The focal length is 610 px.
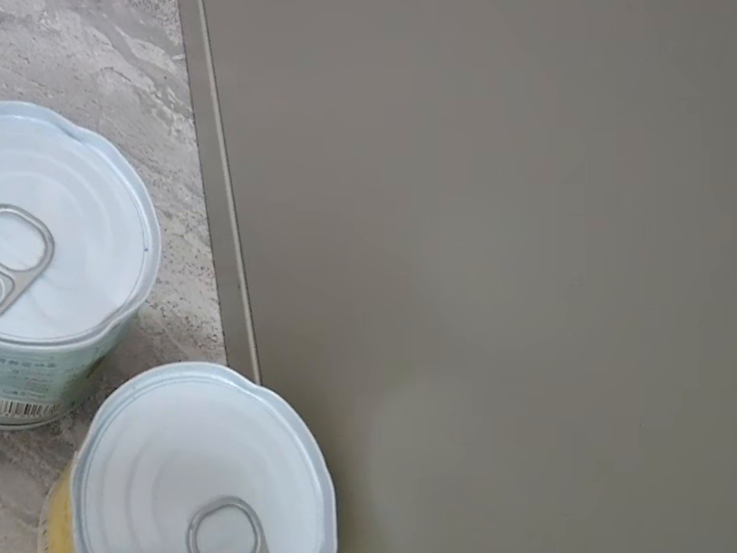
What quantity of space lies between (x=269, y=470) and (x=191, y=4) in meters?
0.234

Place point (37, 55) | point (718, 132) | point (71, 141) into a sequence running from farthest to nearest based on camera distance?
point (37, 55) > point (71, 141) > point (718, 132)

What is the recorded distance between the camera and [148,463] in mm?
144

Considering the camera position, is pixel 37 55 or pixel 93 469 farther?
pixel 37 55

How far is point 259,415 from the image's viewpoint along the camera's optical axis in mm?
167

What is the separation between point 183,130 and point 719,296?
0.229 m

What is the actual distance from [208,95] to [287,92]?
0.229 ft

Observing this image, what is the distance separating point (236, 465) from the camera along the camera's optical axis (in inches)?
6.20

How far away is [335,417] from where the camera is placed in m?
0.191

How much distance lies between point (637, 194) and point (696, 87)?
1.6 centimetres

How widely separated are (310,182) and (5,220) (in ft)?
0.331

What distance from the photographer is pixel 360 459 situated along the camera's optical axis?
18.0cm

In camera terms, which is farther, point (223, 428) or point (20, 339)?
point (223, 428)

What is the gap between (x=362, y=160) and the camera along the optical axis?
0.196 meters

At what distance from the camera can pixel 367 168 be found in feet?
0.636

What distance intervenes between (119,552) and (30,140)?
11.2cm

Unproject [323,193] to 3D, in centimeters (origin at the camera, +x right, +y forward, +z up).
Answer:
(-1.7, 21.0, 2.4)

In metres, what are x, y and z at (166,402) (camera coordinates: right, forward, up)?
(-0.053, 0.153, -0.031)

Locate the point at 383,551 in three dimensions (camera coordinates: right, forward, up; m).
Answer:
(0.004, 0.169, -0.072)

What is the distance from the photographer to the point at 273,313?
0.739 ft

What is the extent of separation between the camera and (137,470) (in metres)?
0.142

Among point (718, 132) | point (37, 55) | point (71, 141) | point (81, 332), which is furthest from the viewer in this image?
point (37, 55)
